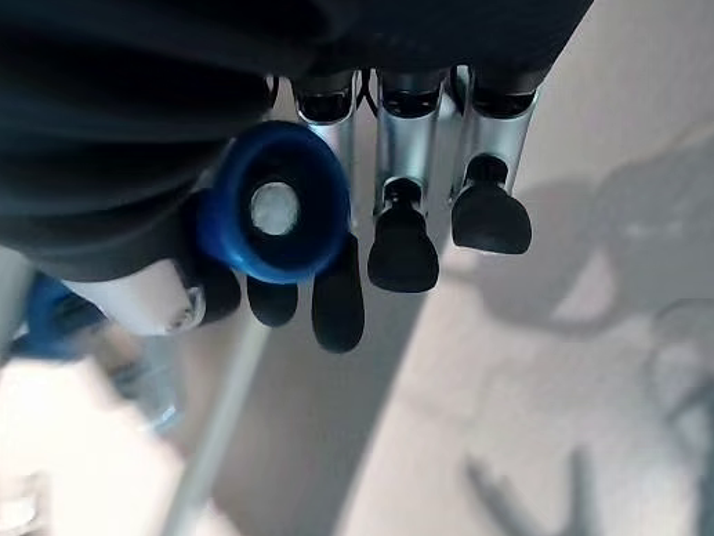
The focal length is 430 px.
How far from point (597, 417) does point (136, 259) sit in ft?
1.630

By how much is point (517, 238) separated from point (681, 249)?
419mm

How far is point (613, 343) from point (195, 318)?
47.7 centimetres

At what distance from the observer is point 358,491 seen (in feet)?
1.921

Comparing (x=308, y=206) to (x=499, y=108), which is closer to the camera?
(x=308, y=206)

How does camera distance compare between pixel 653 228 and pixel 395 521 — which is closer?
pixel 653 228

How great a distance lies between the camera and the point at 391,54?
7.6cm

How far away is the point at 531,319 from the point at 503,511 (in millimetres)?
218

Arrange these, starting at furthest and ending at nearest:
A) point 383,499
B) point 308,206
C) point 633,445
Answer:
point 383,499
point 633,445
point 308,206

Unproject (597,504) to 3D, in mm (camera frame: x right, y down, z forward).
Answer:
(241, 238, 428)

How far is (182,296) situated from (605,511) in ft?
1.638

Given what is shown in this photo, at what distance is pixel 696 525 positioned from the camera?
381 mm

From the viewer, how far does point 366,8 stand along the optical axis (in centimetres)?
6.7

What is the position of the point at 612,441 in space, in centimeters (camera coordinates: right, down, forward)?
(25.8, 17.5, 43.4)

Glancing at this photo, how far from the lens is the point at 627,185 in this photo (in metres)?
0.483

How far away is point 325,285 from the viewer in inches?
4.56

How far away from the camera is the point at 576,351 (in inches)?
18.66

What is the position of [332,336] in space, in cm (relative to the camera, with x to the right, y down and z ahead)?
(-0.7, 1.9, 11.8)

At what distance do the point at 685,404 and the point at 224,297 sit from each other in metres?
0.477

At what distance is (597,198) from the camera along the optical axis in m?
0.498

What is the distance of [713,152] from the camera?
44.5 centimetres

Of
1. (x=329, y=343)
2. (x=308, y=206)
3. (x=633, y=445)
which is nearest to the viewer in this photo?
(x=308, y=206)
